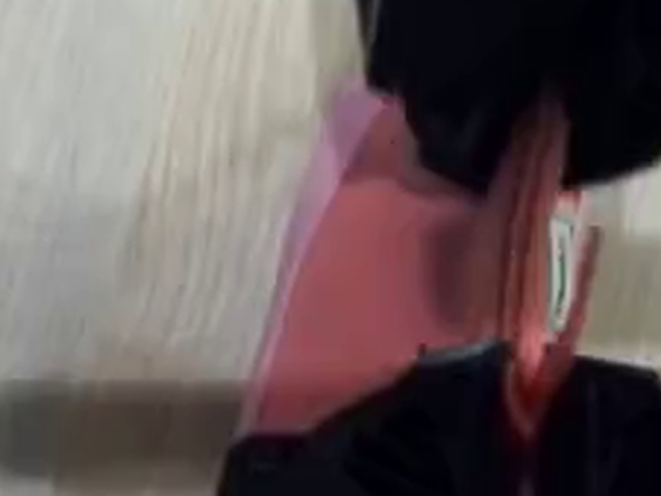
(1) The spot at (412, 42) — depth?
Solution: Approximately 19.5cm.
(2) How much distance lies between the spot at (412, 42) and the spot at (553, 104), point to point?
Solution: Approximately 4.5cm.
(3) Say which is nearer to the lens: the spot at (345, 165) or the spot at (553, 104).
Solution: The spot at (553, 104).
(4) Depth comparison between the spot at (589, 112) and the spot at (1, 139): which is farther?
Solution: The spot at (1, 139).
(5) camera to the spot at (215, 350) distance pls
Solution: Approximately 31.1cm.
(6) Guess how far the spot at (51, 148) is from the lens.
Solution: Approximately 31.1cm.
